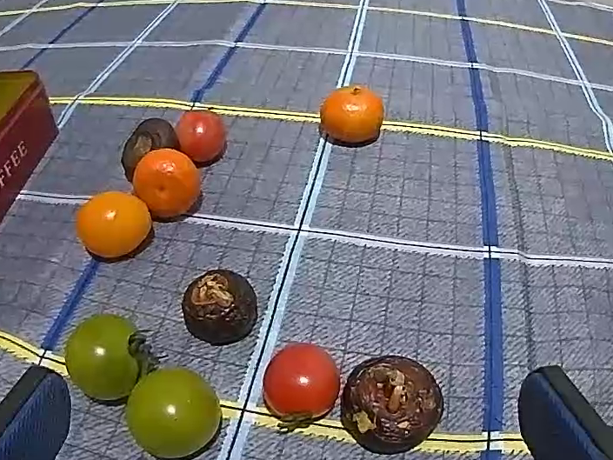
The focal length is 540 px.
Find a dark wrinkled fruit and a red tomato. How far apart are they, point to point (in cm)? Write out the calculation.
Dark wrinkled fruit: pixel (392, 400), depth ≈ 19.0 cm
Red tomato: pixel (300, 376), depth ≈ 19.8 cm
Difference across the image ≈ 3.5 cm
Depth difference = 19.8 − 19.0 = 0.8 cm
Straight-line distance = √(difference across the image² + depth difference²) = √(3.5² + 0.8²) = 3.6 cm
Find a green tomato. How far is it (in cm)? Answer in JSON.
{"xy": [175, 412], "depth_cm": 18.3}
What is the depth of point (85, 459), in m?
0.20
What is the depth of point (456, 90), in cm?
39.4
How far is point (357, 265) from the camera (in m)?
0.27
